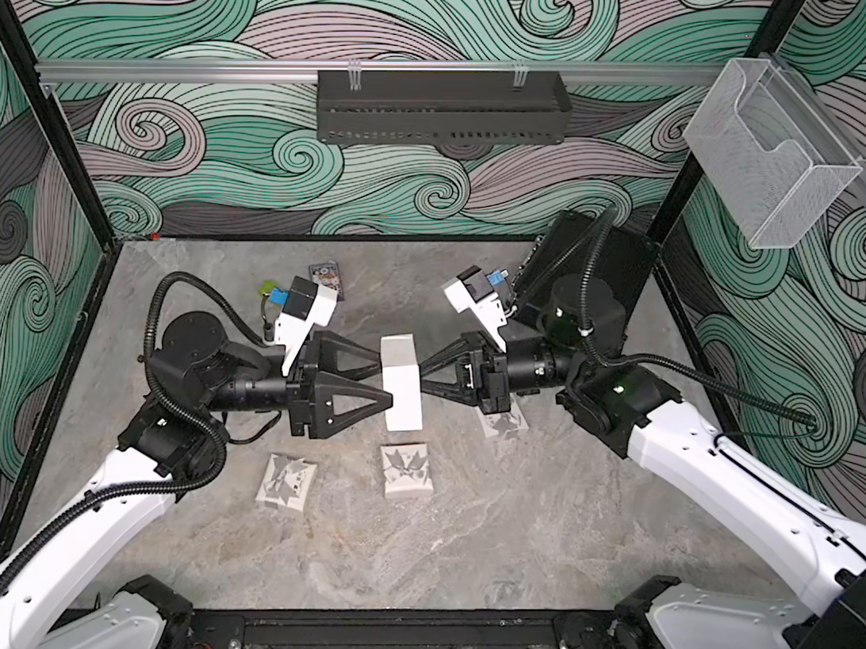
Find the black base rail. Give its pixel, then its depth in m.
(248, 647), 0.759 m
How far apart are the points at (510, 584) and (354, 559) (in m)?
0.220
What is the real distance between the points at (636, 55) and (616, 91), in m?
0.070
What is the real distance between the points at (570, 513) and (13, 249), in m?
0.981
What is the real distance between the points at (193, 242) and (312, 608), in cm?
75.4
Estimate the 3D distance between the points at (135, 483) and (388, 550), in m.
0.467
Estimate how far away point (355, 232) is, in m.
1.275
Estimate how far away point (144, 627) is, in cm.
60.8
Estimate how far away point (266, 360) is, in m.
0.589
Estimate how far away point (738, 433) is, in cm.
100.0
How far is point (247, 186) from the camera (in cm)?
119.6
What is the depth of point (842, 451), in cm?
80.9
